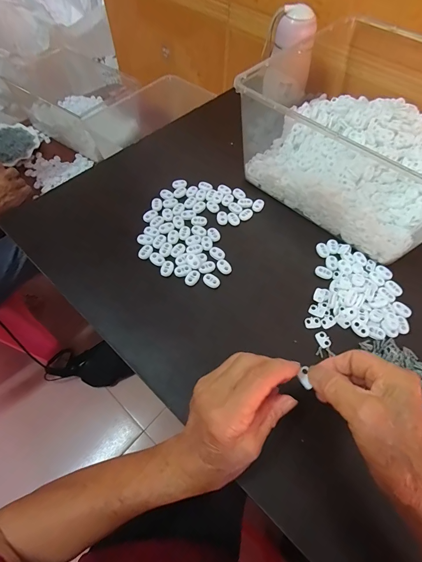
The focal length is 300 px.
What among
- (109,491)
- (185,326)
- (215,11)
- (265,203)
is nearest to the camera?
(109,491)

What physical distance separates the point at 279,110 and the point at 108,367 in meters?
0.946

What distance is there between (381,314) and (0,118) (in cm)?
138.6

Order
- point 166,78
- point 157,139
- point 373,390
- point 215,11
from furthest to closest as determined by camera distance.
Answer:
1. point 166,78
2. point 215,11
3. point 157,139
4. point 373,390

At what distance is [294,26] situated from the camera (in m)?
0.479

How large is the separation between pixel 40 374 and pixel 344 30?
1.257 metres

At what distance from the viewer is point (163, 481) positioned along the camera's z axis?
0.794 ft

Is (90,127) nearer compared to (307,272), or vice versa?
(307,272)

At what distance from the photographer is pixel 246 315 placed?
0.365 meters

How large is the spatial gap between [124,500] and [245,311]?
220mm

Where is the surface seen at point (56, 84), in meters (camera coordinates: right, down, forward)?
(-0.551, -0.703, 1.067)

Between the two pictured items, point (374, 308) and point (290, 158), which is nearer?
point (374, 308)

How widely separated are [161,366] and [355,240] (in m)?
0.299

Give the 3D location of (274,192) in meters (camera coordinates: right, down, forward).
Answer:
(0.097, -0.134, 0.451)

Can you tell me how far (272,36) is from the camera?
500mm

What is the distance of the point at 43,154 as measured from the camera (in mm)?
823

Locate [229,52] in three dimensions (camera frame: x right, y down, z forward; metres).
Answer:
(0.042, -0.523, 0.682)

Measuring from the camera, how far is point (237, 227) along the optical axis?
1.406 ft

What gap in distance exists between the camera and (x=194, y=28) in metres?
0.719

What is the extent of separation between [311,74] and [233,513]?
747mm

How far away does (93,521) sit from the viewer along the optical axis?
0.259 metres

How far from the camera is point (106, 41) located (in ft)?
3.793

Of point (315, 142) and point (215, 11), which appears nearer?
point (315, 142)
